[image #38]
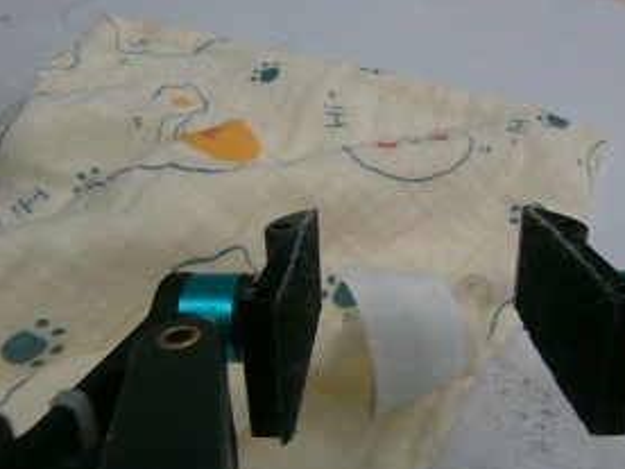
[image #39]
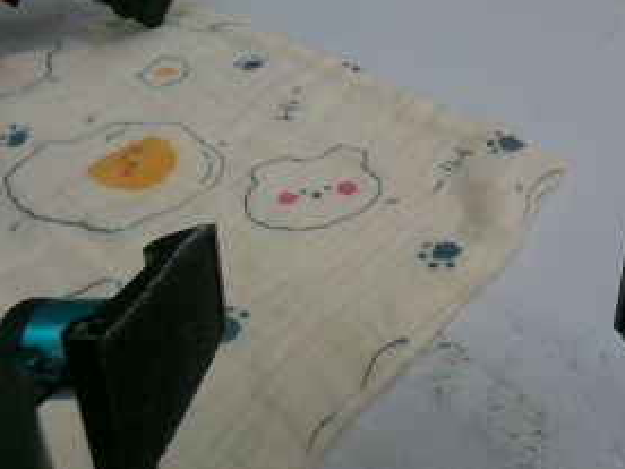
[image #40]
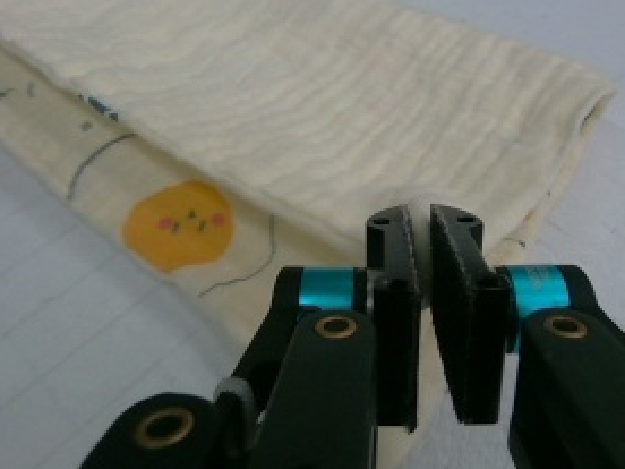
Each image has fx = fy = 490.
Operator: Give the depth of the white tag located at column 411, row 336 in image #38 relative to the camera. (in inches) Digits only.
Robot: 4.8
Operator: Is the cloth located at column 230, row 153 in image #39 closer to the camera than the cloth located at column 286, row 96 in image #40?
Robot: no
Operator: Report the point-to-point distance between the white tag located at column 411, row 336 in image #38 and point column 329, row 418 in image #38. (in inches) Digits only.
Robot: 1.7
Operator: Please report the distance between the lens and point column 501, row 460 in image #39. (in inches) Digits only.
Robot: 5.1
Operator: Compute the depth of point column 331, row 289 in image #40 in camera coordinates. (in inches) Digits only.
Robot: 3.2
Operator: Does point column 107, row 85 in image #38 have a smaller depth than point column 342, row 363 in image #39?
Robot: no
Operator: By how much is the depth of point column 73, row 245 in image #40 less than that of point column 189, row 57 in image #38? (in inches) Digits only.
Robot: 4.6
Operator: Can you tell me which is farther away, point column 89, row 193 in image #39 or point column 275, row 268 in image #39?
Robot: point column 89, row 193 in image #39
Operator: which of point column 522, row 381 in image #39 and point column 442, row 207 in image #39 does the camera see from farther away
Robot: point column 442, row 207 in image #39
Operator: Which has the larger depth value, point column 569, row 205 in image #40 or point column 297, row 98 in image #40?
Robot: point column 297, row 98 in image #40
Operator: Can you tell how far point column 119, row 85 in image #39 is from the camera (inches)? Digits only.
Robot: 10.8
